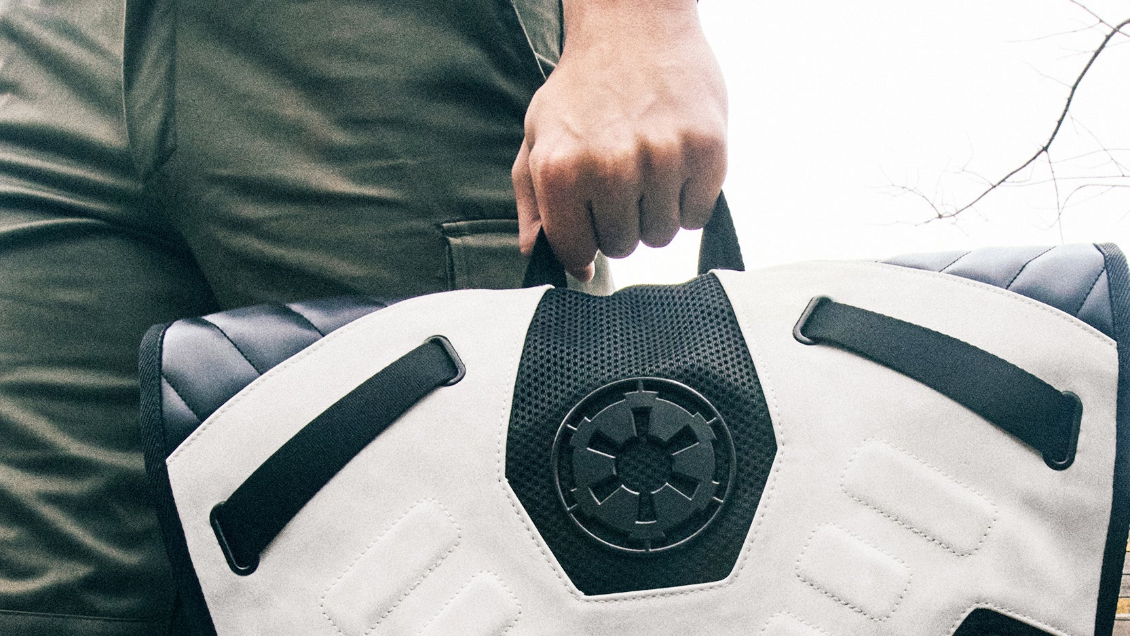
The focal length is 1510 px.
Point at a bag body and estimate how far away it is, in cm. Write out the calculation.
Location: (664, 605)
Edge pixels: (202, 632), (1118, 578)
Span in pixels = √((1118 - 202)² + (632 - 578)²) = 918 px
Real span ≈ 45.2 cm
Distance = focal length × real span / span in pixels = 1510 × 45.2 / 918 = 74.3 cm
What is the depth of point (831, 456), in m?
0.741
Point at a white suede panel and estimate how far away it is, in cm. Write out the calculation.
Location: (670, 635)
Edge pixels: (222, 628), (1105, 527)
Span in pixels = √((1105 - 222)² + (628 - 527)²) = 889 px
Real span ≈ 43.4 cm
Distance = focal length × real span / span in pixels = 1510 × 43.4 / 889 = 73.7 cm
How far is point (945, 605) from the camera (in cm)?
73.4
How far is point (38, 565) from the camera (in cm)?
81.6
